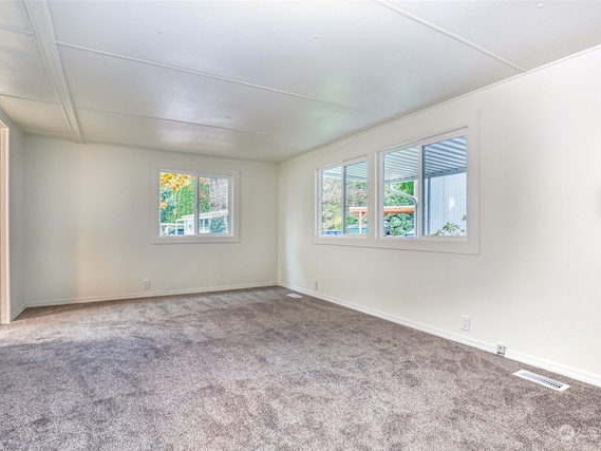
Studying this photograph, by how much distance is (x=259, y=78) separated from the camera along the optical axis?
2.93 meters

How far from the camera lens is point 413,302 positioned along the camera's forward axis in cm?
386

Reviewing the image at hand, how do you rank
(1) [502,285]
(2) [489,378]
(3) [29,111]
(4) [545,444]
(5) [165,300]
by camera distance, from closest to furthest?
(4) [545,444]
(2) [489,378]
(1) [502,285]
(3) [29,111]
(5) [165,300]

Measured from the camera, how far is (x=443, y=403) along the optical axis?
2168 mm

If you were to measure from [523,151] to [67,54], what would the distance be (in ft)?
12.0

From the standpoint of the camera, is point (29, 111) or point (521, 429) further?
point (29, 111)

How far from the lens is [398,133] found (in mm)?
4080

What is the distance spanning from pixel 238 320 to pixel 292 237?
2393 millimetres

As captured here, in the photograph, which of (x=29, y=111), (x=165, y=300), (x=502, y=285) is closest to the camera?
(x=502, y=285)

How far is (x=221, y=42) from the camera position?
93.0 inches

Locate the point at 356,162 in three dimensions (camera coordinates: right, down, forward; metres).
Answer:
(0.79, -0.89, 4.84)

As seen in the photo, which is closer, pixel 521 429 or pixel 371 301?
pixel 521 429

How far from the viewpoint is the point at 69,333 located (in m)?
3.61

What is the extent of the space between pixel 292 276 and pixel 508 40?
475cm

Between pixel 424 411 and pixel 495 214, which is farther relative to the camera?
pixel 495 214

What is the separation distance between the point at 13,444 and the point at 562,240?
12.2ft

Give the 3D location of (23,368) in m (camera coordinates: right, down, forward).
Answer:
(-2.19, 1.13, 2.70)

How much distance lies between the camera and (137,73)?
111 inches

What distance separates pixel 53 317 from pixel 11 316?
414 millimetres

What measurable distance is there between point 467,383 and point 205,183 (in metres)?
4.99

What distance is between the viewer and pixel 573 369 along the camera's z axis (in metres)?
2.56

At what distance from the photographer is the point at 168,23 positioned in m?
2.15

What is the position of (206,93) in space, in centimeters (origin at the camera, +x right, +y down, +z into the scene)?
(-89, -125, 323)
